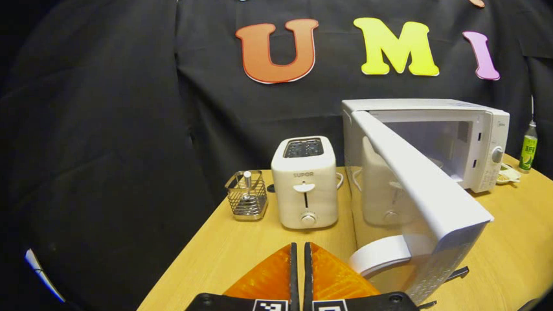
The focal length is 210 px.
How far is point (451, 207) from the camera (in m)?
0.084
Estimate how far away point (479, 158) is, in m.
0.359
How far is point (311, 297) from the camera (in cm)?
7.4
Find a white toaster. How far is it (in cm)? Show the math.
Pixel: (304, 172)
Edge pixels: (275, 185), (336, 180)
Size in the image = sqrt((336 - 275)**2 + (185 - 180)**2) = 61 px
Real size ~ 11.0 cm
Depth = focal length * real size / size in the image = 210 * 11.0 / 61 = 37.9 cm
